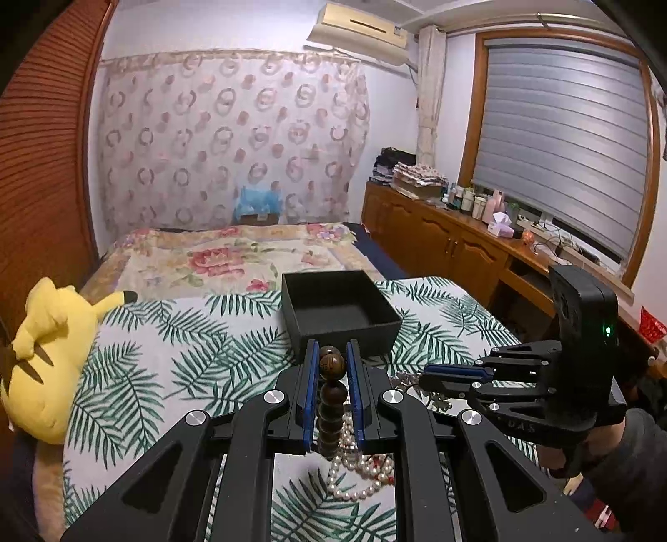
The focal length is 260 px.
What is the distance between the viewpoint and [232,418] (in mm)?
72

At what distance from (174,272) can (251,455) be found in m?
1.104

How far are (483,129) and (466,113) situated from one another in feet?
0.678

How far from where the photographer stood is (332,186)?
7.022 feet

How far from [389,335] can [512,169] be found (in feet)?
6.003

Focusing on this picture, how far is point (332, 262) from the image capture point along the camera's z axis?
3.940ft

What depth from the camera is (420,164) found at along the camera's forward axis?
73.43 inches

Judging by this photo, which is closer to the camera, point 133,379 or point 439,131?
point 133,379

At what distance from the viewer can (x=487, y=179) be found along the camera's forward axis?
62.66 inches

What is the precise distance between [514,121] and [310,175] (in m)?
1.724

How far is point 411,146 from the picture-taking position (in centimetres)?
214.8

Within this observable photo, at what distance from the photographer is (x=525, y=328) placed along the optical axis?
1298 millimetres

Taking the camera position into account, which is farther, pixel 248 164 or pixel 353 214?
pixel 353 214

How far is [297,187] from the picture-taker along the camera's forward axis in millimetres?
2059

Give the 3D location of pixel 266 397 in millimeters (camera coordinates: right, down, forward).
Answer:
(-22, 38, 78)

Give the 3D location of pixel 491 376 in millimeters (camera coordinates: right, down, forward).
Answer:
(127, 74, 169)

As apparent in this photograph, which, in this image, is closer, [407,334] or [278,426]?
[278,426]
